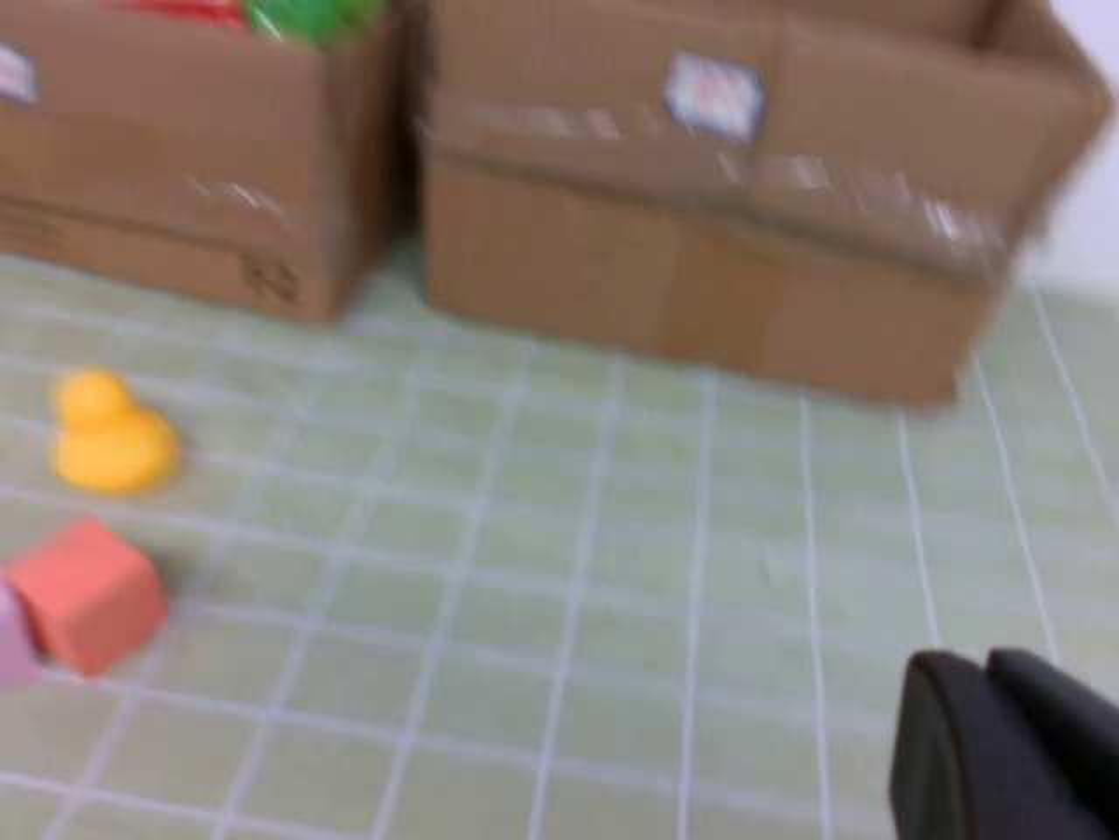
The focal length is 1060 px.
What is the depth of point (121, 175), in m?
0.515
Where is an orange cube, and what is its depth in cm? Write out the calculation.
Pixel: (88, 592)
Opposite edges: (54, 537), (129, 653)
Span in pixels = √((129 - 54)² + (653 - 537)²) = 138 px
Physical span ≈ 4.8 cm
Depth = focal length × physical span / span in pixels = 1060 × 4.8 / 138 = 36.9 cm
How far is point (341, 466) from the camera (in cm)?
46.7
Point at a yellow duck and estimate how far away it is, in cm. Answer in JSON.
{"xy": [109, 438], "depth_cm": 43.2}
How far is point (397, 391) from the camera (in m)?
0.511
